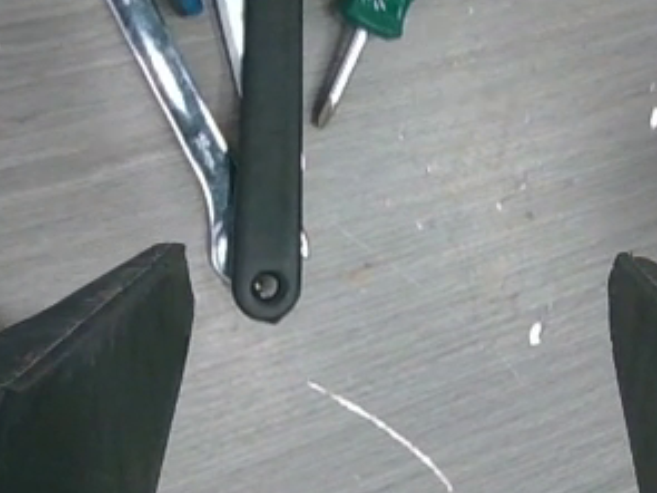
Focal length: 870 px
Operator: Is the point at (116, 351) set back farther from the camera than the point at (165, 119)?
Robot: no
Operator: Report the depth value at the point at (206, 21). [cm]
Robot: 30.8
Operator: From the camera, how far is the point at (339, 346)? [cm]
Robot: 34.3
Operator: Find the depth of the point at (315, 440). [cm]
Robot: 34.7
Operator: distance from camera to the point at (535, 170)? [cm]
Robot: 35.0
